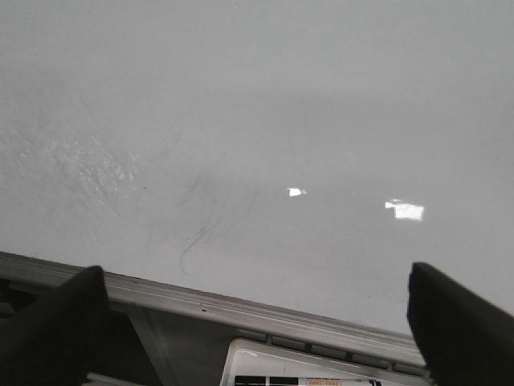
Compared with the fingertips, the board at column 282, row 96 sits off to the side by 1.7cm right.
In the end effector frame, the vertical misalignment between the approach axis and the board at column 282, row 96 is 3.3cm up.
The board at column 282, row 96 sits 26.7cm from the camera.
